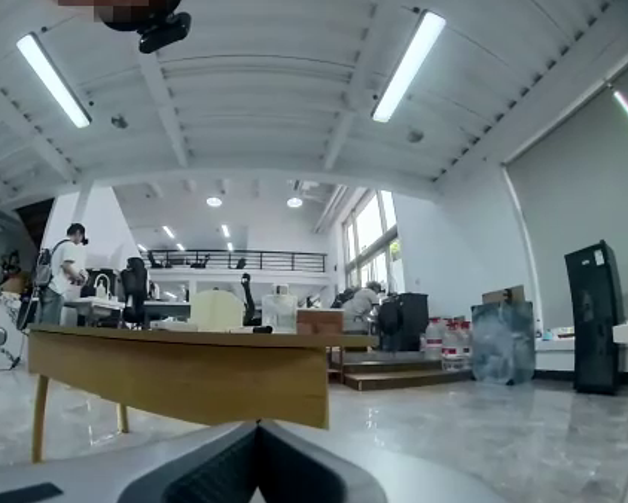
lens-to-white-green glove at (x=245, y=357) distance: can't see any white-green glove
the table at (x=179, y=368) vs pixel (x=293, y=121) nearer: the table at (x=179, y=368)
